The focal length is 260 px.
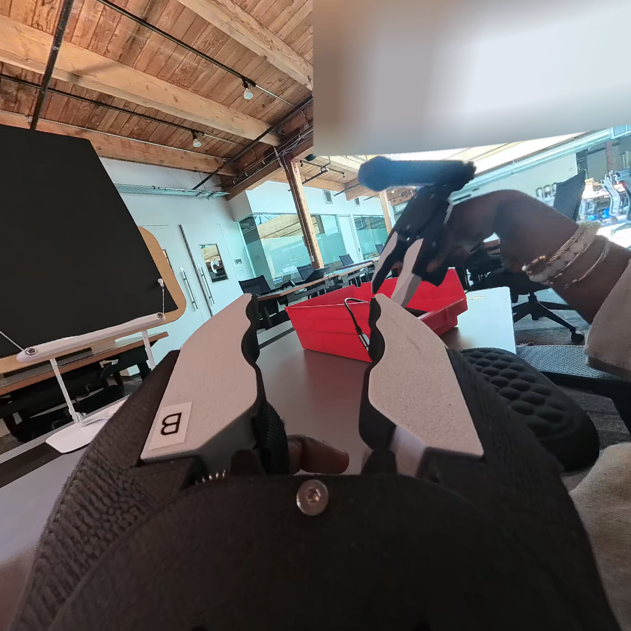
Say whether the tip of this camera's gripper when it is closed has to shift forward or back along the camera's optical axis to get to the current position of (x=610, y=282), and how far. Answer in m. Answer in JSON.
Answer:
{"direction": "forward", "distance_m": 0.106}

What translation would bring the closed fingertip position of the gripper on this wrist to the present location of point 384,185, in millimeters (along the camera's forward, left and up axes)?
(134, -76, 138)

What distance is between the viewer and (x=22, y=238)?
45.0 centimetres

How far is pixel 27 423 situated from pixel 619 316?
238.0 cm

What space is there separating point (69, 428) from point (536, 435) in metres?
0.710

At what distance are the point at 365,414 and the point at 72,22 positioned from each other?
157.35 inches

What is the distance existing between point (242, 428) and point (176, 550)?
3.1cm

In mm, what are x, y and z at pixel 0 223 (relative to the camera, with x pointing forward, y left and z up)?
(439, 522, 153)

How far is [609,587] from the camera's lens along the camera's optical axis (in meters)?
0.105

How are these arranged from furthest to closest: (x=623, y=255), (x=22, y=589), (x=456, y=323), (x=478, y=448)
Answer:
(x=456, y=323) → (x=623, y=255) → (x=22, y=589) → (x=478, y=448)

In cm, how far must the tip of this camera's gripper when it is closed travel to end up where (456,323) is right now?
40.0

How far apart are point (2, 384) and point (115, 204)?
52.58 inches

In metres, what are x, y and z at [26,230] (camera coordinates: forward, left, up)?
(0.458, 0.500, 0.147)

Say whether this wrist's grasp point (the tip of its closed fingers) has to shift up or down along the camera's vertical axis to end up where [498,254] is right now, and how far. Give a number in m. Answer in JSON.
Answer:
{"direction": "up", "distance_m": 0.541}

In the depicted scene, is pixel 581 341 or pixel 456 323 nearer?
pixel 456 323

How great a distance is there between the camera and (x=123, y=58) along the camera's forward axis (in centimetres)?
272.2

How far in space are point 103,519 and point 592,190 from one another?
6812 millimetres

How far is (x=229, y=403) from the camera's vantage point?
0.248 feet

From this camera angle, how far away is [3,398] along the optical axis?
1.367m

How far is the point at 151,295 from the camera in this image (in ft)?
1.836

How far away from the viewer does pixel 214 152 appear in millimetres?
4963

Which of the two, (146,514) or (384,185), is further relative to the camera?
(384,185)

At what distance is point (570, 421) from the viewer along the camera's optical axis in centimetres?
18.4

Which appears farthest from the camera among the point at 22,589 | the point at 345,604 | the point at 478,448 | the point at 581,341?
the point at 581,341

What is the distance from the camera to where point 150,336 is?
1.711m

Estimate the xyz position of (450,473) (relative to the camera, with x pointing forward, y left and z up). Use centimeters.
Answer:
(5.5, -2.8, -3.3)
